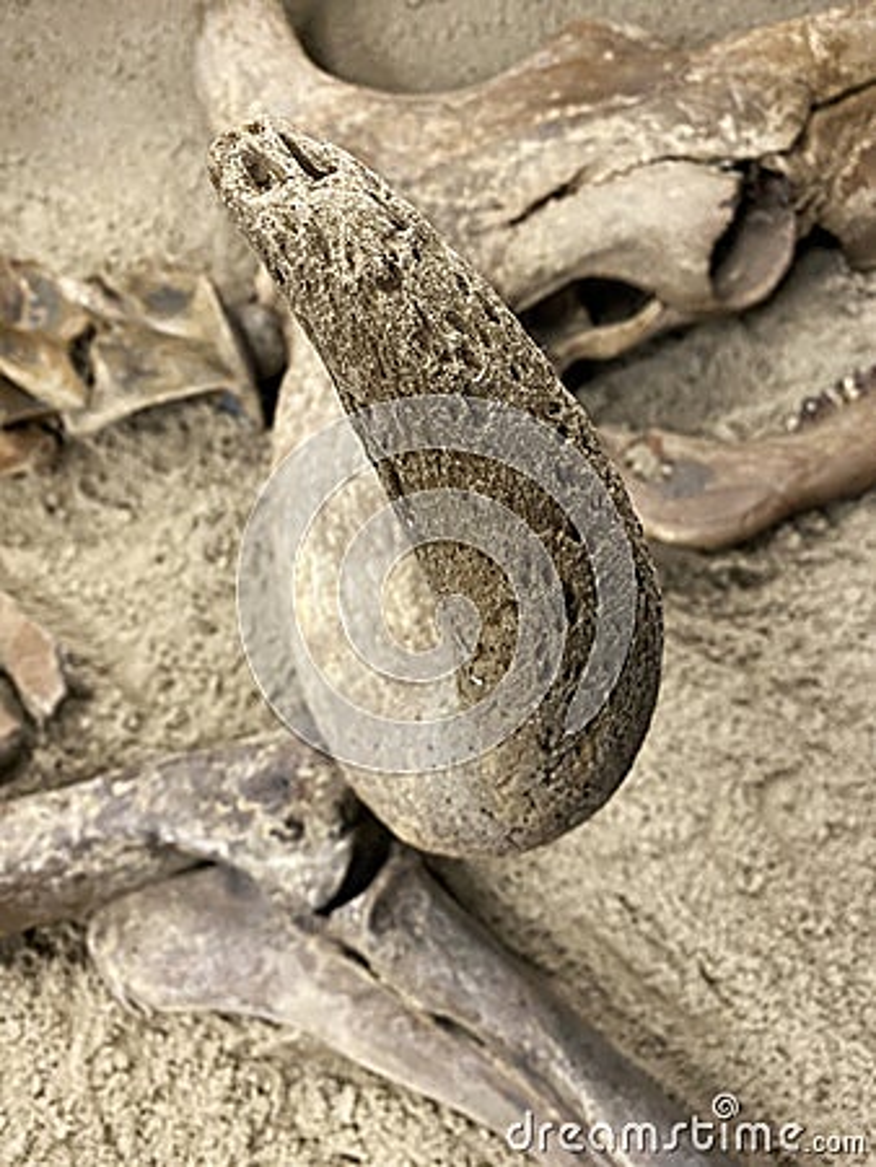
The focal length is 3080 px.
> 6cm: is the curved fossil bone at (x=454, y=369) wider than that?
A) No B) Yes
B
> Please tell me the depth of the curved fossil bone at (x=454, y=369) as seen from the camera.
A) 202.3cm B) 93.1cm C) 42.9cm D) 19.7cm
B
